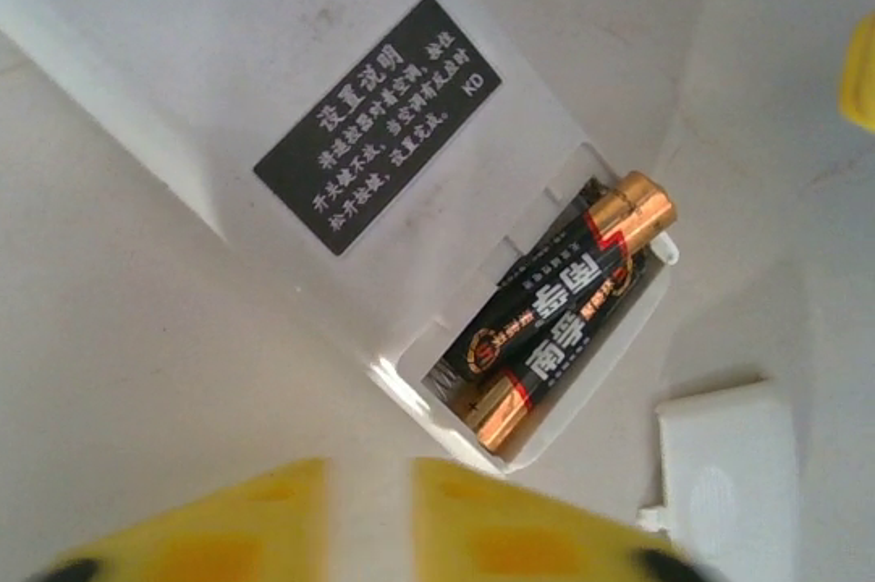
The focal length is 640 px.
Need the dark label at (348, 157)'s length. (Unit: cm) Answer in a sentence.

Based on the photo, the length of the dark label at (348, 157) is estimated at 3.7 centimetres.

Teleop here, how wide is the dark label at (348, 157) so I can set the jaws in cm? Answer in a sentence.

The dark label at (348, 157) is approximately 1.7 centimetres in width.

